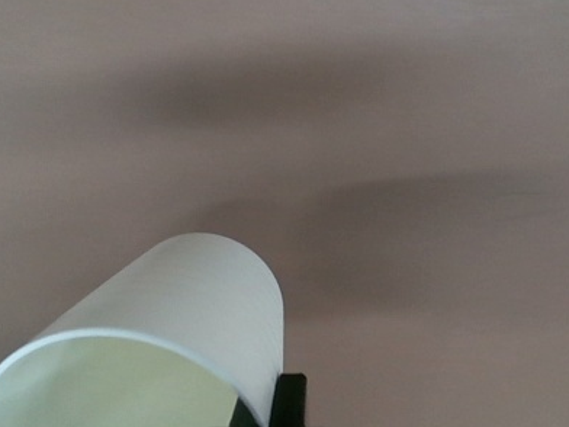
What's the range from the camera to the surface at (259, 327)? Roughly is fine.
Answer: 160 millimetres.
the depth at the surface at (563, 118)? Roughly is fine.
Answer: 225 millimetres.
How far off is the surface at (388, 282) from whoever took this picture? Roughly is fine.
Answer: 260 millimetres.
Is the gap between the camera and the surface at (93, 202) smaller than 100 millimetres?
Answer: No.
